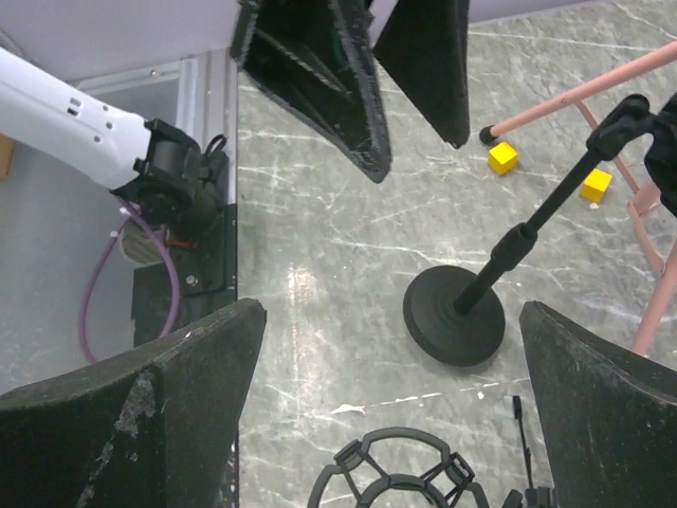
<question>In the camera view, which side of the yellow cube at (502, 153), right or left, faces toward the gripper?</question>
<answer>Left</answer>
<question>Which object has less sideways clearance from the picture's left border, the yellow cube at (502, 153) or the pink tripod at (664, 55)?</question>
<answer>The yellow cube</answer>
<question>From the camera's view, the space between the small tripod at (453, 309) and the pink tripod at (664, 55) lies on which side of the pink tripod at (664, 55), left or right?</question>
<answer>Left</answer>
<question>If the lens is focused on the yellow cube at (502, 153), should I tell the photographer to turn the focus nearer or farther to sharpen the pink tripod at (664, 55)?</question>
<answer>Nearer</answer>
